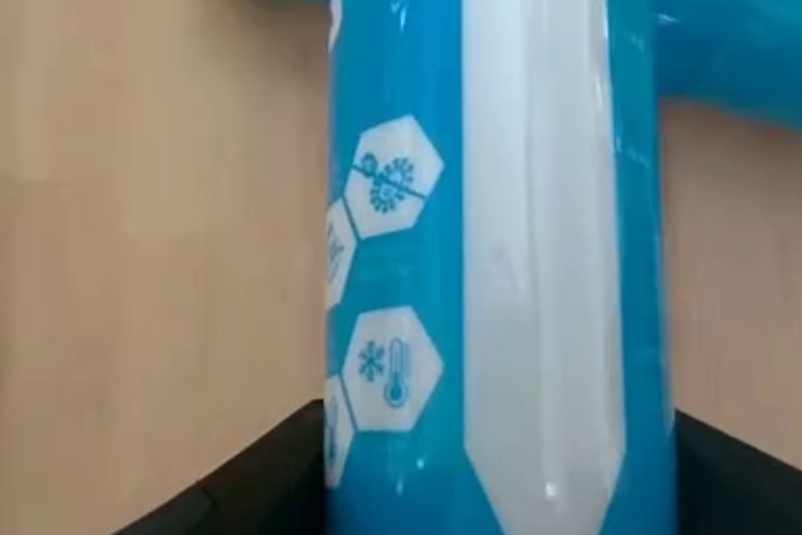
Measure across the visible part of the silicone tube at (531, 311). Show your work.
True span ≈ 4.1 cm
Edges: (328, 311), (661, 311)
Span in the image = 661 − 328 = 333 px
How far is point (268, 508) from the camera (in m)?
0.070
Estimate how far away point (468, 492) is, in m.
0.072
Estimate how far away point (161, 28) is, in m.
0.174
